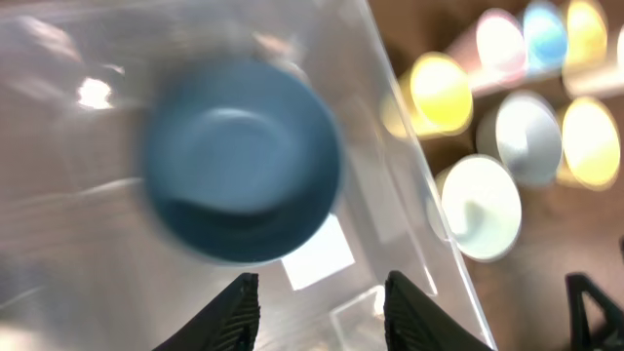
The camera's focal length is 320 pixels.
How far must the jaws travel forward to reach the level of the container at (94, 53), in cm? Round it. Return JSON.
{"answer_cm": 25}
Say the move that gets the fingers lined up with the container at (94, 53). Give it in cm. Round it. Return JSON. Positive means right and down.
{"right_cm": -21, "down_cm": -5}
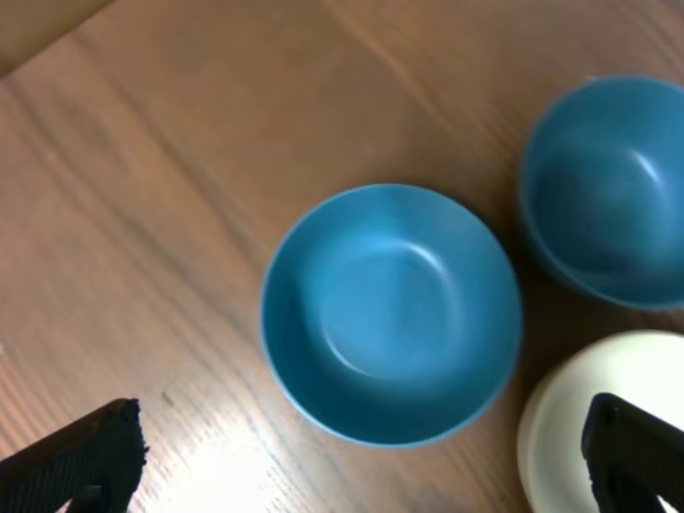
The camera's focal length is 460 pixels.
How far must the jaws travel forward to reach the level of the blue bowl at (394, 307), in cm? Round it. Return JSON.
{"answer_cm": 23}
